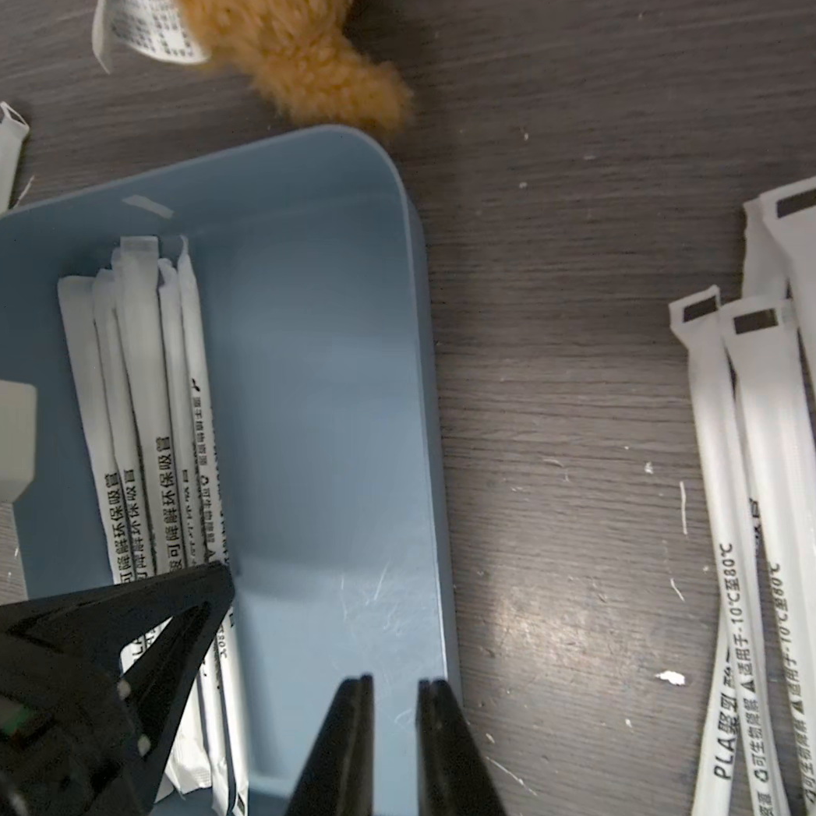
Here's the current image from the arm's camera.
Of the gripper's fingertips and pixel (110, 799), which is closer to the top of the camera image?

the gripper's fingertips

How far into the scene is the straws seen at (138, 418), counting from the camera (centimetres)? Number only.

23.0

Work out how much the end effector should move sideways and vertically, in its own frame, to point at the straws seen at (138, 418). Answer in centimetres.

left 12.1, down 2.1

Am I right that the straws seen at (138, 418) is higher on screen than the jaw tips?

yes

